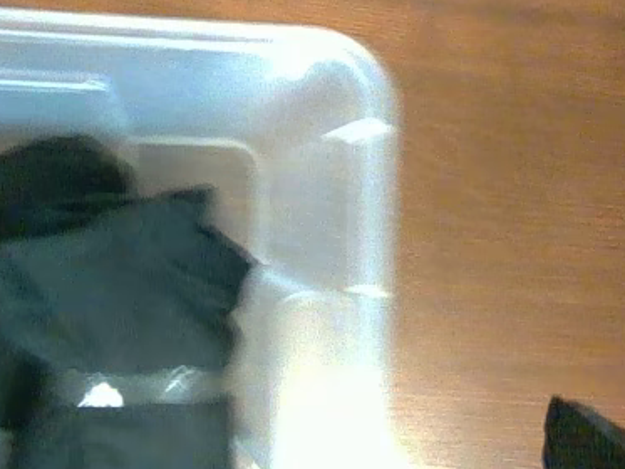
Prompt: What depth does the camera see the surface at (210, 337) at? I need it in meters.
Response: I'd estimate 0.229 m.

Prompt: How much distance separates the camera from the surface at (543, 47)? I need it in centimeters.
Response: I'd say 37.3 cm.

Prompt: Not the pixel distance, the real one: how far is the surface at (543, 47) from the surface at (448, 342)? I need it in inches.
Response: roughly 7.9 in

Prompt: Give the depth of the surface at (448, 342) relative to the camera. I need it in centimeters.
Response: Close to 35.4 cm.

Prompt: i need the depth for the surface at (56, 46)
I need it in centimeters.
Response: About 16.6 cm from the camera.

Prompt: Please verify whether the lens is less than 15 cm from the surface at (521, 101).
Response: No

